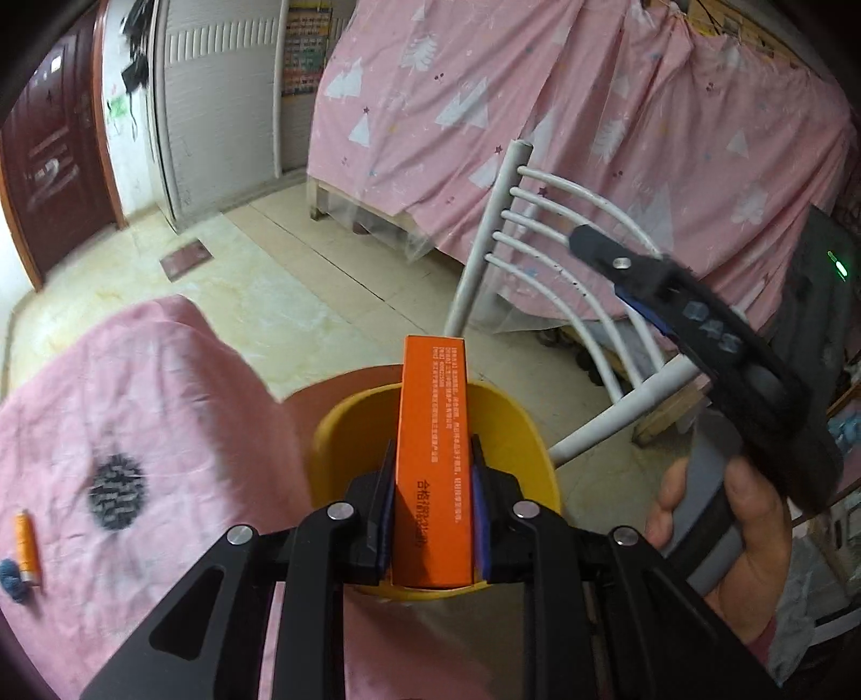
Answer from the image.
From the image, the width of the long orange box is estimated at 2.3 cm.
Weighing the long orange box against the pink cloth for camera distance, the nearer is the long orange box.
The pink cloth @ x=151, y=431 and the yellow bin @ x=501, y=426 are 33.3 cm apart.
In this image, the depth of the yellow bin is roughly 36.5 cm.
